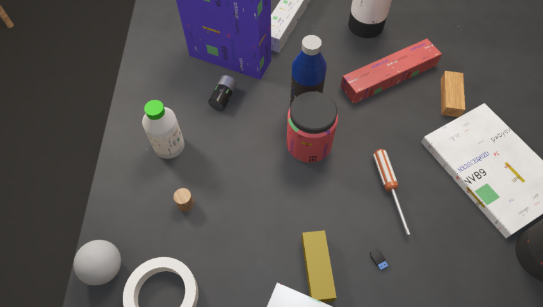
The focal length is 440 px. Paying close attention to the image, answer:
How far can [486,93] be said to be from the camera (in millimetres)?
856

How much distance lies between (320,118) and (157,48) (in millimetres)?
417

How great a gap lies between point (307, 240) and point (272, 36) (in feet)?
1.382

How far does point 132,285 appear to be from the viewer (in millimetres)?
654

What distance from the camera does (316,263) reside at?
2.181 feet

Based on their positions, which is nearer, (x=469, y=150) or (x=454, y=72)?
(x=469, y=150)

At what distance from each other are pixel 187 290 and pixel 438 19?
757mm

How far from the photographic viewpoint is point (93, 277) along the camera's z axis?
2.074 ft

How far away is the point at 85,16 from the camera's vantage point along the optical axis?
1987mm

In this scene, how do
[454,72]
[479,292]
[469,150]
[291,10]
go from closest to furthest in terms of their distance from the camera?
[479,292], [469,150], [454,72], [291,10]

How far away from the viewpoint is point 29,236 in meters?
1.478

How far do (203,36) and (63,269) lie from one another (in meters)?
1.000

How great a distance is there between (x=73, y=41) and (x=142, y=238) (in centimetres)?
149.8

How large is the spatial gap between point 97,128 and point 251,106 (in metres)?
1.056

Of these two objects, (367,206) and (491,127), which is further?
(491,127)

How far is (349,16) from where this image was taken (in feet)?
3.149

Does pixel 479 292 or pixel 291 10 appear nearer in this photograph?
pixel 479 292

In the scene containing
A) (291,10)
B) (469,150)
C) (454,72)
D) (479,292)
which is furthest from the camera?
(291,10)

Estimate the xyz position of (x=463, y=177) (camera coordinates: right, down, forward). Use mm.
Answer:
(324, 41, 744)

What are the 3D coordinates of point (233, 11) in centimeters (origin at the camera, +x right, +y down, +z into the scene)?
(-6.4, -24.1, 74.3)

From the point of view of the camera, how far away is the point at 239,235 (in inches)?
28.18

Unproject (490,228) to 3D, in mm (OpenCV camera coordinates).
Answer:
(358, 122, 720)

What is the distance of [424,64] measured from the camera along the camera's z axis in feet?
2.813
